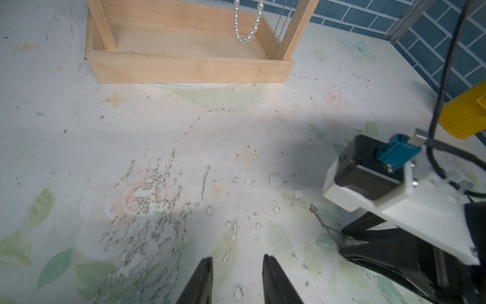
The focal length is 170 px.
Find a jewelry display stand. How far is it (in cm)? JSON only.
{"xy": [157, 41], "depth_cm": 28.2}
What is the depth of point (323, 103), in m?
0.329
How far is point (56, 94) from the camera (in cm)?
19.9
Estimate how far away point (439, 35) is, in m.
0.513
